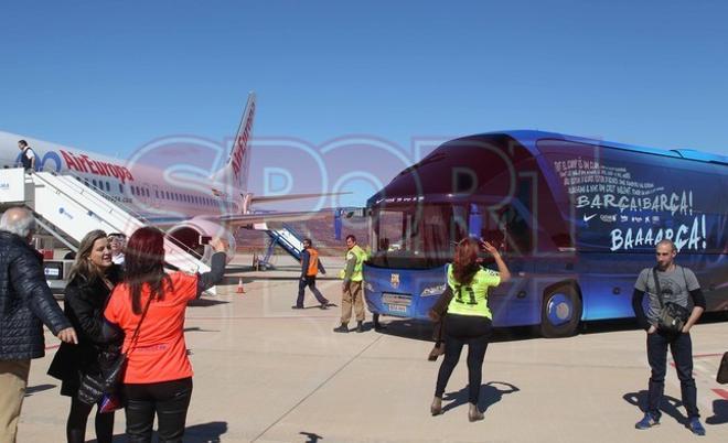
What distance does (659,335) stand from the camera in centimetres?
575

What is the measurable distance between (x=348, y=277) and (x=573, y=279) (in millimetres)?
3880

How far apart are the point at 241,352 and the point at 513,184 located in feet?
16.0

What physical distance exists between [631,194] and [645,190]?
47 centimetres

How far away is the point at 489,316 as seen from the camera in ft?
19.3

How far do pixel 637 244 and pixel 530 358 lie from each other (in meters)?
4.06

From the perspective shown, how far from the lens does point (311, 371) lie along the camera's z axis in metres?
7.97

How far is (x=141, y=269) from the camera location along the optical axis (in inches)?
145

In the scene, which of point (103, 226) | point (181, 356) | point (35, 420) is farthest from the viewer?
point (103, 226)

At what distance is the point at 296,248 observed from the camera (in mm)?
31359

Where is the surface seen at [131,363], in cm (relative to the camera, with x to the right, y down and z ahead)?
(-133, 81, 368)

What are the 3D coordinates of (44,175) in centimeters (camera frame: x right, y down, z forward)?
(-748, -107, 1506)

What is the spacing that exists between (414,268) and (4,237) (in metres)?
6.88

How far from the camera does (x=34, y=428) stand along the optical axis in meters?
5.54

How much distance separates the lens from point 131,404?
3693mm

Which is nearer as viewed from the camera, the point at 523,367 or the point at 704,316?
the point at 523,367

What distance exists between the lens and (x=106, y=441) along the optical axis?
15.1 ft

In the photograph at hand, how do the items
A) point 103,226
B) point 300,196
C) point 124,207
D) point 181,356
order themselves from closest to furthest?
point 181,356
point 103,226
point 124,207
point 300,196

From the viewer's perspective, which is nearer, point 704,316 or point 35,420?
point 35,420

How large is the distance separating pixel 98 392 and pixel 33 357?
46 centimetres

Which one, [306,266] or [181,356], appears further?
[306,266]

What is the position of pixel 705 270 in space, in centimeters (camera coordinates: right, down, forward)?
(678, 97, 1277)

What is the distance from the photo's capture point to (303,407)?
6.30 meters
